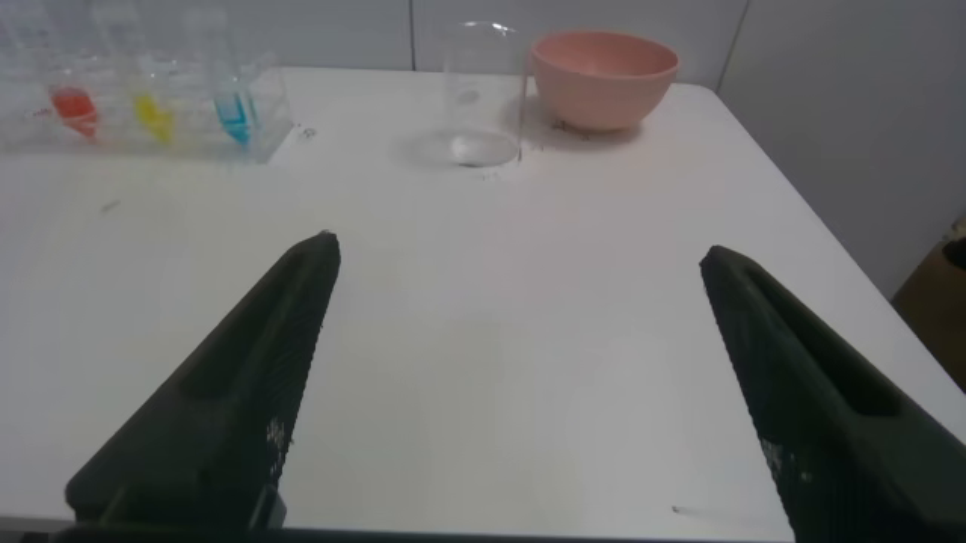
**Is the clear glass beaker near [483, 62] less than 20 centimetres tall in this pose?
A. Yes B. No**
A.

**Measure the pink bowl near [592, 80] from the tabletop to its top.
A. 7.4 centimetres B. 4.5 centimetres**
A.

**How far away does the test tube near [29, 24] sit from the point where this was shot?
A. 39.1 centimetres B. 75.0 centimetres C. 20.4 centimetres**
A.

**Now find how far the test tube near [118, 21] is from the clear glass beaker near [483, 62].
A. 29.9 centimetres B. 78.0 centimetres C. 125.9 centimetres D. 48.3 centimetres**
A.

